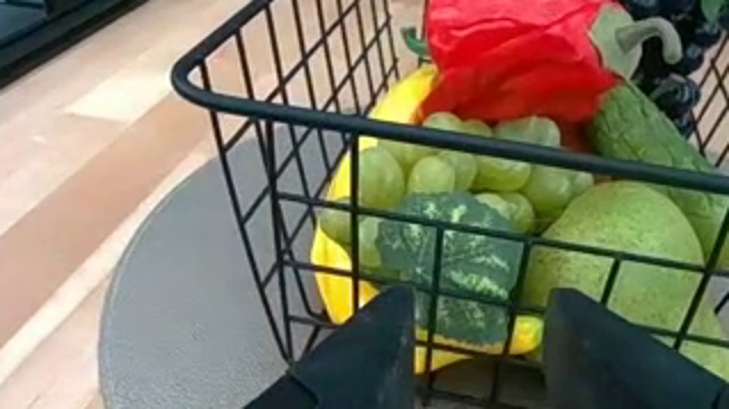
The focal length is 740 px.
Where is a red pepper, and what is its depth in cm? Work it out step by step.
Pixel: (517, 10)
Opposite edges: (428, 34), (595, 45)
Size in the image = √((595 − 428)² + (45 − 34)²) = 167 px
Physical size ≈ 7.0 cm
Depth = focal length × physical size / size in the image = 740 × 7.0 / 167 = 31.0 cm
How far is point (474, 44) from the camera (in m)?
0.305
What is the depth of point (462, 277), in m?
0.256
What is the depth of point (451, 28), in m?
0.311
